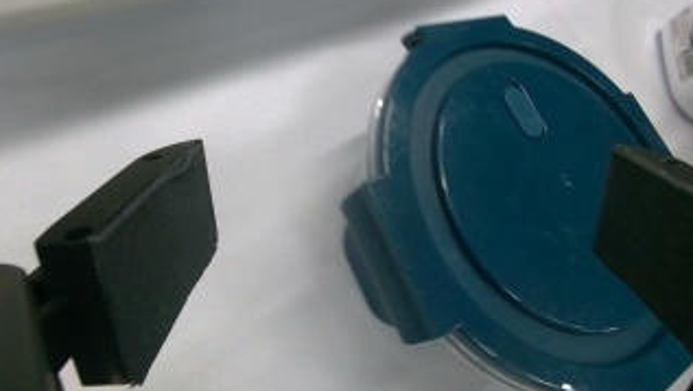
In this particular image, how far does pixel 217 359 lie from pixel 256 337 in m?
0.016

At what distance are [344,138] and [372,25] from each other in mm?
80

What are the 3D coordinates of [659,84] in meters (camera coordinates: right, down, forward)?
(0.247, -0.088, 0.356)

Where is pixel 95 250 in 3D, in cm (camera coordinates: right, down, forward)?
(-3.5, 0.8, 6.8)

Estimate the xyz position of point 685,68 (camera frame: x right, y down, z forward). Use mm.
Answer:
(257, -96, 340)

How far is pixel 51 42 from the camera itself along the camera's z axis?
0.197 meters

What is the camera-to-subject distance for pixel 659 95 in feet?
1.151

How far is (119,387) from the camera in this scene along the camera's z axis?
162mm

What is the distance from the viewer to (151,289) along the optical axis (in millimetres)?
81

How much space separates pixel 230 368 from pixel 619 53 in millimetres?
355

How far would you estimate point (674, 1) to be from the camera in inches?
16.58

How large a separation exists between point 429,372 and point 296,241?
0.260ft

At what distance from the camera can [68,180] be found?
18.0 centimetres

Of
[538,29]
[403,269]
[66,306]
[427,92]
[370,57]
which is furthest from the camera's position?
[538,29]

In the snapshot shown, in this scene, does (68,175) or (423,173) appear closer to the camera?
(423,173)

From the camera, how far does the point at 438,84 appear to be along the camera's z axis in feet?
0.557

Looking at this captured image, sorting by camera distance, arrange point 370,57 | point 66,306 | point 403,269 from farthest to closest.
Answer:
1. point 370,57
2. point 403,269
3. point 66,306

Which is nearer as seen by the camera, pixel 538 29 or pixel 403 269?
pixel 403 269

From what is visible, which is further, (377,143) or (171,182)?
(377,143)

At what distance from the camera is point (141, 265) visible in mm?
78

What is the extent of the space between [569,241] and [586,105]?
68mm

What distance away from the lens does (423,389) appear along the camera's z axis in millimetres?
197

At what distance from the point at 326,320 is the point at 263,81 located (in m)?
0.114
